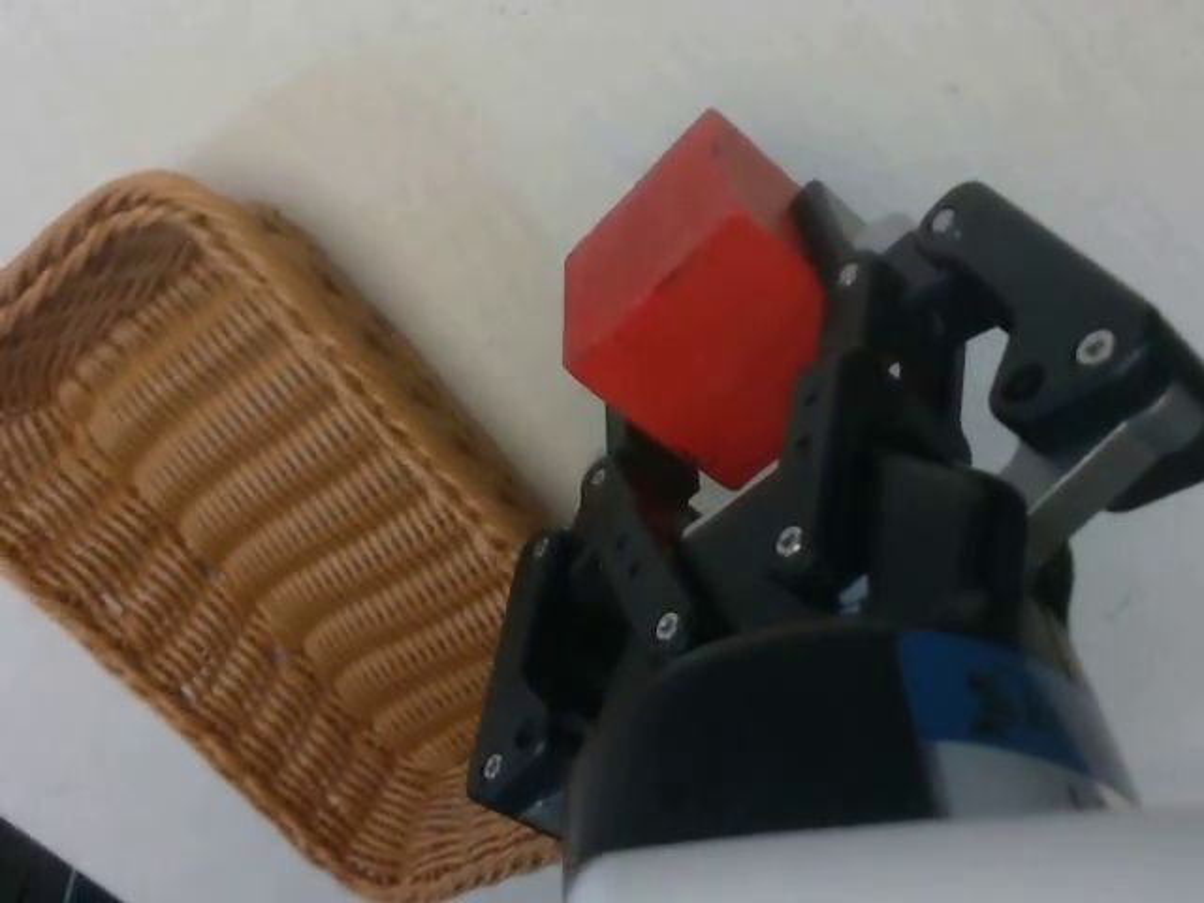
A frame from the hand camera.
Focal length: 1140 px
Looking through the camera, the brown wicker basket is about 45.1 centimeters away.
